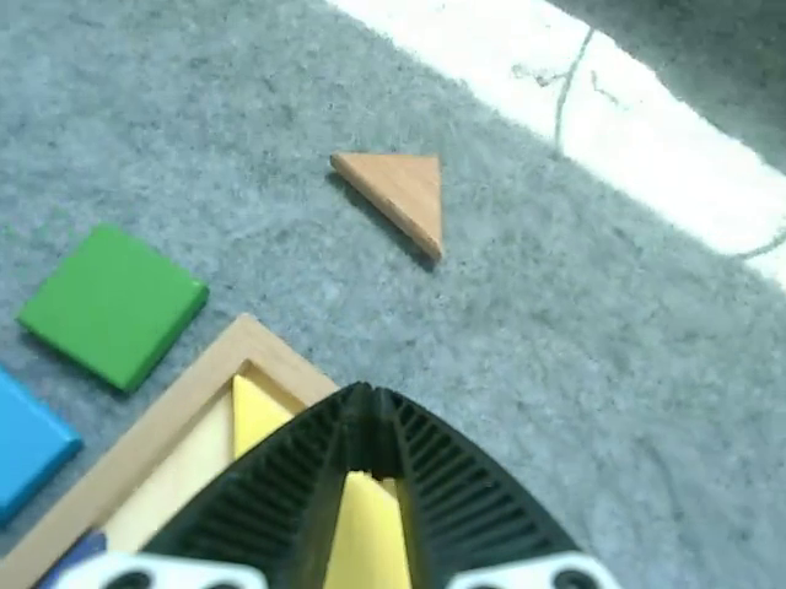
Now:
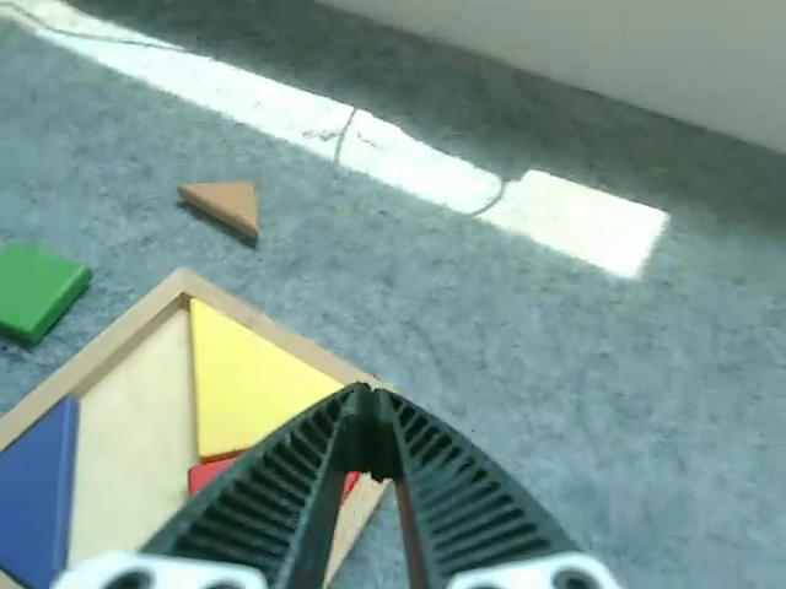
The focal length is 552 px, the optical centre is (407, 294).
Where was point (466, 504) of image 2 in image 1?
on the gripper
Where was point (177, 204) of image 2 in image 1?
[328, 175]
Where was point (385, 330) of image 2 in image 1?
[605, 448]
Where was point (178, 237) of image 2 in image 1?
[326, 234]
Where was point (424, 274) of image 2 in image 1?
[671, 353]
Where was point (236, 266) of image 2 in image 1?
[403, 300]
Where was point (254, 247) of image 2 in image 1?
[431, 270]
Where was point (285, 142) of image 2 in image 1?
[485, 83]
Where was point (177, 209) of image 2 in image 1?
[327, 184]
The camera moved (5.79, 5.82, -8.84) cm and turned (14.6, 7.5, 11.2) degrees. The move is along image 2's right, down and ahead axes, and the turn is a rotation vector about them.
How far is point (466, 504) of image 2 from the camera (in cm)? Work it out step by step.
Same point in image 1: it moves with the camera, so can't triangulate
Estimated depth ≈ 8.9 cm
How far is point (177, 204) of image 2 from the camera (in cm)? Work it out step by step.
Same point in image 1: (328, 175)
Lens distortion: small
With the camera's turn undone = (328, 175) rotated by (-14.6, -7.5, -11.2) degrees = (246, 340)
Disparity in y = 340 - 204 = 136 px
Pixels from centre = 340 - 294 = 46 px
Depth = (focal length × move down - pixels from centre × move ahead) / disparity = (552 × 5.82 - 46 × (-8.84)) / 136 = (3212.64 - (-406.64)) / 136 = 3619.28 / 136 = 26.6 cm
